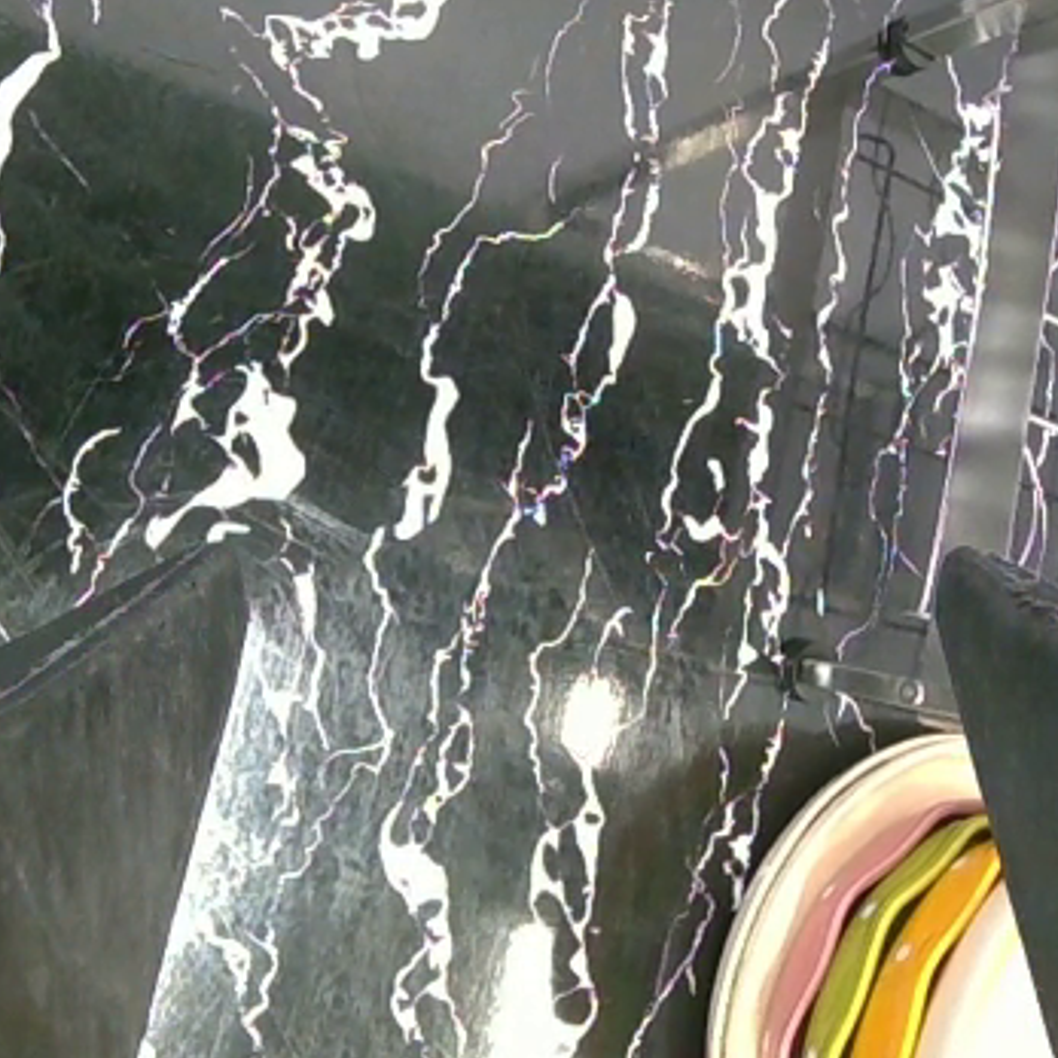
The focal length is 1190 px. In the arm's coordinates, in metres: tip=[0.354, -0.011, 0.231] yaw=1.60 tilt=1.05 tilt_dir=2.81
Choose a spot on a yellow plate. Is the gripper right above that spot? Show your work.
Yellow plate: at (830, 1029)
Going straight down, the gripper lands at: (194, 535)
Gap right in the image ≈ 0.188 m
Gap up in the image ≈ -0.155 m
Image right, in the arm's axes = (cos(yaw), sin(yaw)) = (cos(1.60), sin(1.60)) = (-0.029, 1.000)
Image up, in the arm's axes = (-sin(yaw), cos(yaw)) = (-1.000, -0.029)
Move = gap right * image right + gap up * image up = 0.188 * (-0.029, 1.000) + (-0.155) * (-1.000, -0.029) = (0.150, 0.192) m
Goal = tip + move = (0.354, -0.011) + (0.150, 0.192) = (0.504, 0.181) m
Length of the move = sqrt(0.150^2 + 0.192^2) = 0.244 m
Lined up (within 0.02 m)? 0.244 >= 0.02, so no
